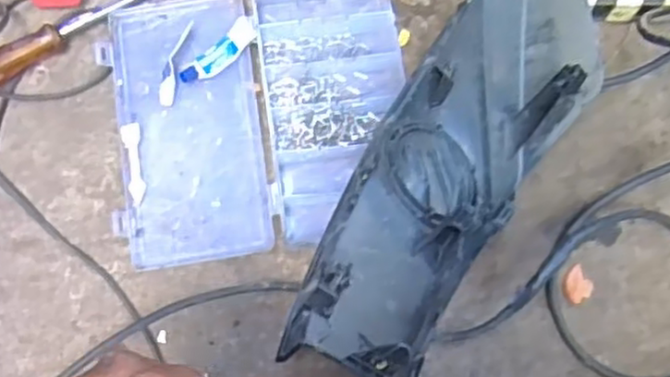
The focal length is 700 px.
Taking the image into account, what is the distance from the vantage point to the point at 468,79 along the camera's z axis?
1.799ft

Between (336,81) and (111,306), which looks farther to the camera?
(336,81)

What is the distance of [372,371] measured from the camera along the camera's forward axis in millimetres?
442

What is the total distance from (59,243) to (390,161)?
24.8cm

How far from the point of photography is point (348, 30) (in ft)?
1.899

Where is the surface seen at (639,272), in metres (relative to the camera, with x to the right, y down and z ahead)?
(0.221, 0.064, 0.550)

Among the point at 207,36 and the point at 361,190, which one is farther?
the point at 207,36

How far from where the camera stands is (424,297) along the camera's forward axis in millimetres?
482

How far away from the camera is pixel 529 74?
0.558 m

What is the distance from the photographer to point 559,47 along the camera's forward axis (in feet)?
1.806

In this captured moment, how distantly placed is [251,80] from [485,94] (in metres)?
0.176

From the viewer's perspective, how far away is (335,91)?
1.848 ft

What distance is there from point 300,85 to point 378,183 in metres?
0.122

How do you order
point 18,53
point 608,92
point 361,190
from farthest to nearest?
point 608,92 → point 18,53 → point 361,190

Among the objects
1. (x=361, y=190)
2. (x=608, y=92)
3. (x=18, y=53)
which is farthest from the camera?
(x=608, y=92)

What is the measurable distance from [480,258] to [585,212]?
88 mm

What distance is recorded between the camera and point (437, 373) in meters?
0.509

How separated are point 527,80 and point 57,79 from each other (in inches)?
14.18

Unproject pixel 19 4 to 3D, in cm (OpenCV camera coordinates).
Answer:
(-25.7, -15.0, 55.9)

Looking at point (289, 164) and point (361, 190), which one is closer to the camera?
point (361, 190)

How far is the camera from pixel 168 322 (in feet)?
1.633

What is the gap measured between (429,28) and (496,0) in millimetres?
56

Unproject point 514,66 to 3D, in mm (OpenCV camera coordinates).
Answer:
(131, -89, 559)
